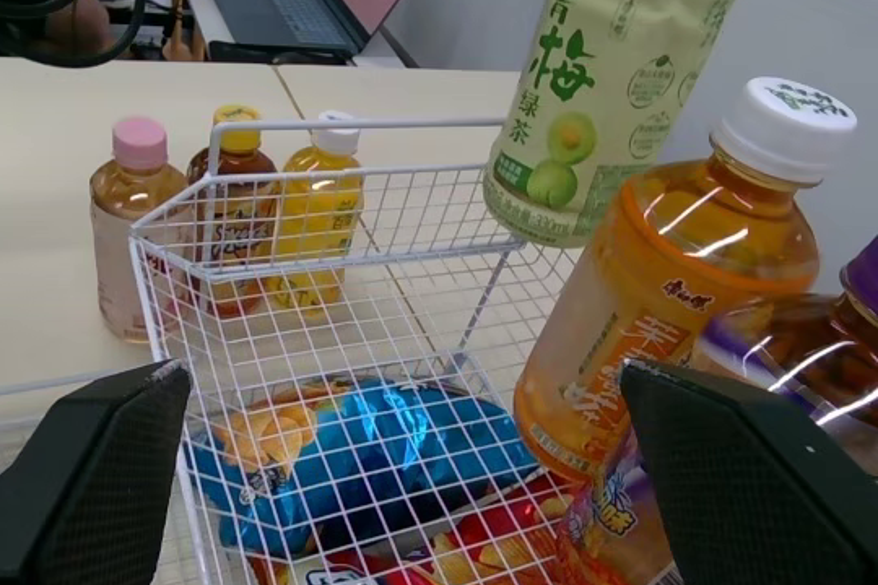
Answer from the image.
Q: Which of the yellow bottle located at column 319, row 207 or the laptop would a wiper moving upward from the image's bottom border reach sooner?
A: The yellow bottle.
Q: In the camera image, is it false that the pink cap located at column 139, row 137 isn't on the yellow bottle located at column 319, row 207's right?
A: No.
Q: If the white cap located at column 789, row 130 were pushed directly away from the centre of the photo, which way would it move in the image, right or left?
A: Right.
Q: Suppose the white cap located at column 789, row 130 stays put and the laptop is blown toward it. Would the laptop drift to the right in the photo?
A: Yes.
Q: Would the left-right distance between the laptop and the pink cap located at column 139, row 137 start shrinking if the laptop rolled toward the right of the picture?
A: No.
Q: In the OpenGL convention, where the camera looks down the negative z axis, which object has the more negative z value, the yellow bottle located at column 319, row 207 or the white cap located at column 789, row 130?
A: The yellow bottle.
